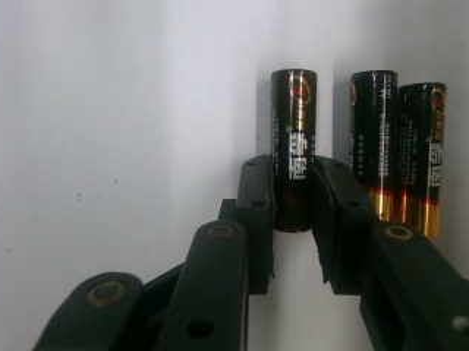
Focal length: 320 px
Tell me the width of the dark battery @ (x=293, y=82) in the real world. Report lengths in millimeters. Approximately 11 mm
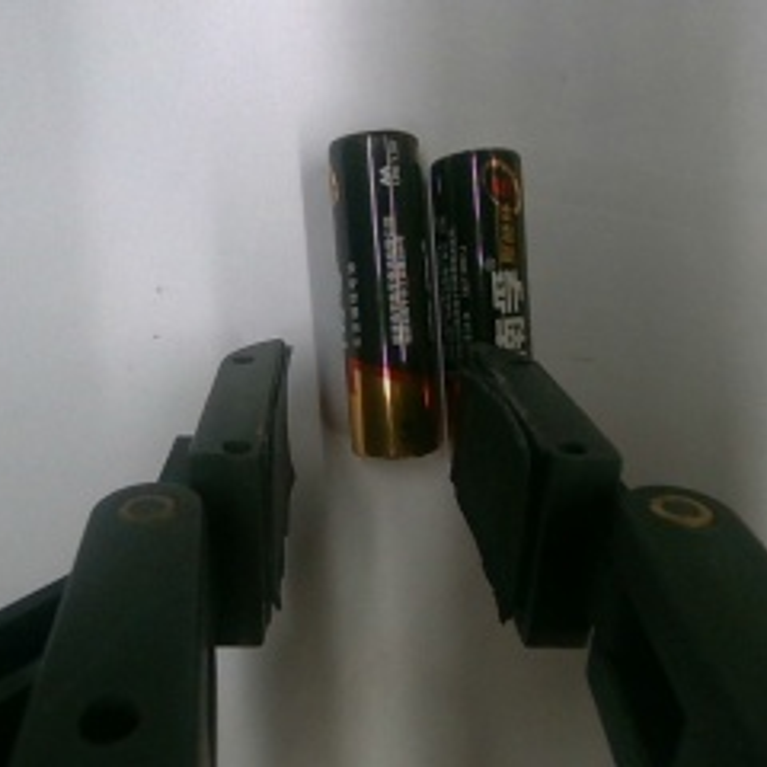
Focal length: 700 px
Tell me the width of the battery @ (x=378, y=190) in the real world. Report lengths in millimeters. Approximately 13 mm
